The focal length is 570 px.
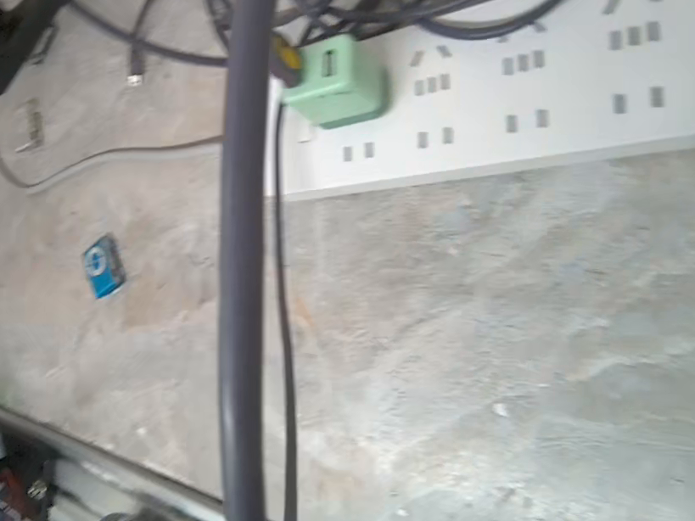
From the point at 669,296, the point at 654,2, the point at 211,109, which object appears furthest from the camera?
the point at 211,109

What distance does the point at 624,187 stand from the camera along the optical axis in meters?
0.292

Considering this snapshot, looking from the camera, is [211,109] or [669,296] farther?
[211,109]

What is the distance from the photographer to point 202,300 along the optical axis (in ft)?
1.349

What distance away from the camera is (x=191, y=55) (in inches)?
16.04

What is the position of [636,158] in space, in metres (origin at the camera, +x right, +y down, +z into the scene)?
(0.129, -0.044, 0.289)

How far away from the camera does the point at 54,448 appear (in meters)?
0.496

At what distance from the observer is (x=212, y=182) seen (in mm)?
404

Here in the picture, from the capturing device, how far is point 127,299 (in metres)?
0.449

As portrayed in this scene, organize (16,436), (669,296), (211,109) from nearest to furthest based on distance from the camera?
1. (669,296)
2. (211,109)
3. (16,436)

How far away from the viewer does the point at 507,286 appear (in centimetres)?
31.6

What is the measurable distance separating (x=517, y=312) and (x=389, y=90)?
12.6 cm

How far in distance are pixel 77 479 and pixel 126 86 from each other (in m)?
0.326

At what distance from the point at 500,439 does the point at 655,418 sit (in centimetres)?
7.0

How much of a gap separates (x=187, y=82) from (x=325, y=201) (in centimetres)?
14.8

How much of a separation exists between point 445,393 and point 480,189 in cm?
10.5

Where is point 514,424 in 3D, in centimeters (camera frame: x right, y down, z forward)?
(8.2, 7.8, 31.7)

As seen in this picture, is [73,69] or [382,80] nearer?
[382,80]

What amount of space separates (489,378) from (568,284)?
0.060 meters

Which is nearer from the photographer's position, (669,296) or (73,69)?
(669,296)

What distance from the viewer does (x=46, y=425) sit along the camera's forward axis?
50.7 centimetres

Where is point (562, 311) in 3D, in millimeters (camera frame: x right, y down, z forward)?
(101, 23, 305)

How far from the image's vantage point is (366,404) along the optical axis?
35.4 cm
